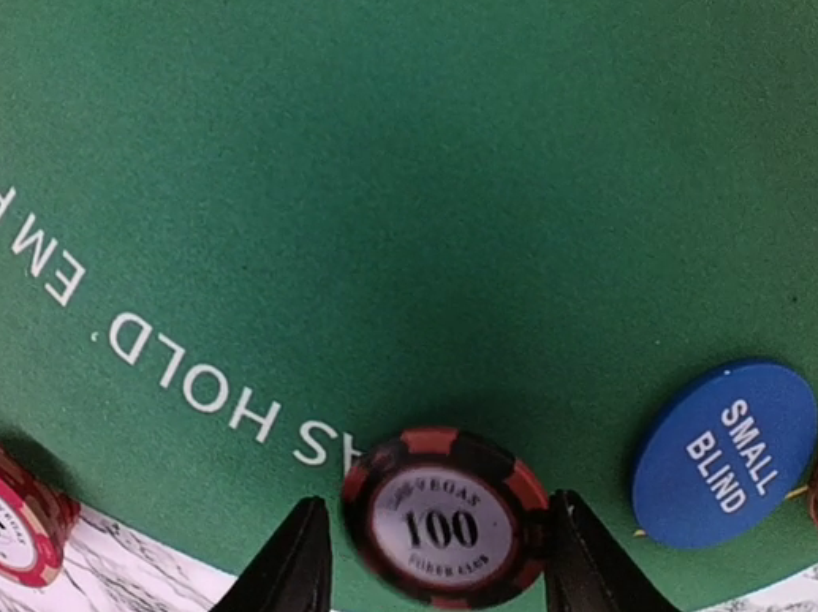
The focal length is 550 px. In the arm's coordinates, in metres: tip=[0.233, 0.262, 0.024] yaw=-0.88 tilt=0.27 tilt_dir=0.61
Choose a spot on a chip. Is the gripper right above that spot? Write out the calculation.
Chip: pixel (443, 524)
Where the gripper would land: (439, 523)
Error right in the picture: about 0.001 m
Error up in the picture: about 0.002 m
Picture right, in the arm's axes = (cos(yaw), sin(yaw)) = (cos(-0.88), sin(-0.88)) = (0.637, -0.771)
Picture up, in the arm's axes = (-sin(yaw), cos(yaw)) = (0.771, 0.637)
Move = error right * picture right + error up * picture up = 0.001 * (0.637, -0.771) + 0.002 * (0.771, 0.637) = (0.002, 0.001) m
Target = tip + move = (0.233, 0.262) + (0.002, 0.001) = (0.235, 0.263) m
Distance to move = sqrt(0.002^2 + 0.001^2) = 0.002 m
Lined up (within 0.02 m)? 0.002 < 0.02, so yes
